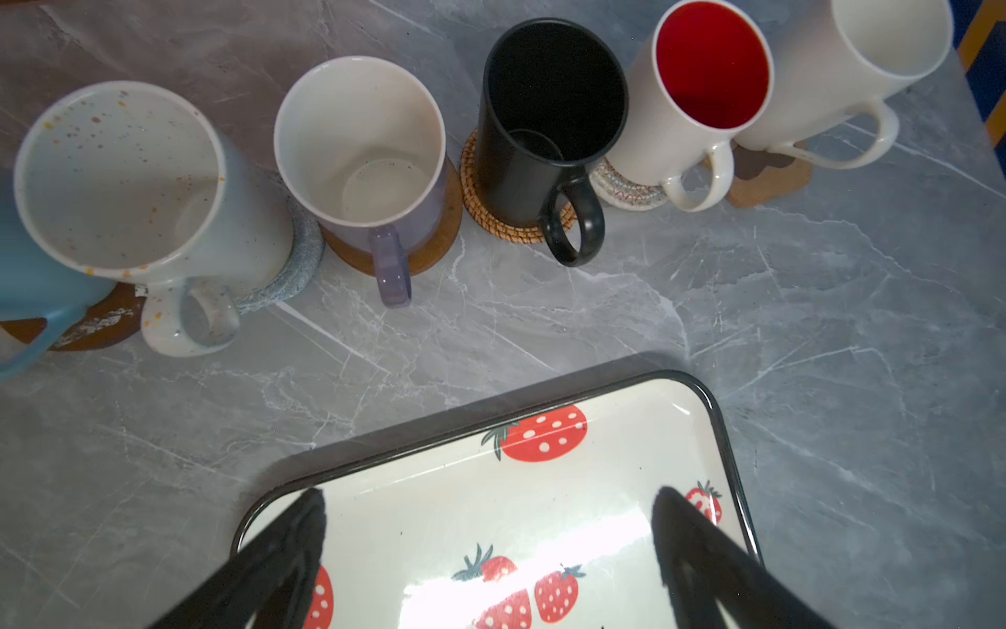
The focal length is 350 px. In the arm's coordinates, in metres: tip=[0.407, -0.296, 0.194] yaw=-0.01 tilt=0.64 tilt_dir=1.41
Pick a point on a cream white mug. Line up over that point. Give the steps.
Cream white mug: pixel (822, 90)
Where the gripper would land: (461, 424)
Offset right in the picture ~ 0.228 m
Offset up in the picture ~ 0.200 m
Picture right, in the arm's axes = (cos(yaw), sin(yaw)) = (cos(-0.01), sin(-0.01)) = (1.000, -0.010)
Picture up, in the arm's axes = (-sin(yaw), cos(yaw)) = (0.010, 1.000)
Move = offset right * picture right + offset up * picture up = 0.228 * (1.000, -0.010) + 0.200 * (0.010, 1.000) = (0.230, 0.198) m
Target = tip + move = (0.407, -0.296) + (0.230, 0.198) = (0.637, -0.098) m
Length of the move = sqrt(0.230**2 + 0.198**2) = 0.303 m
Lined up before moving (within 0.02 m)? 0.303 >= 0.02, so no
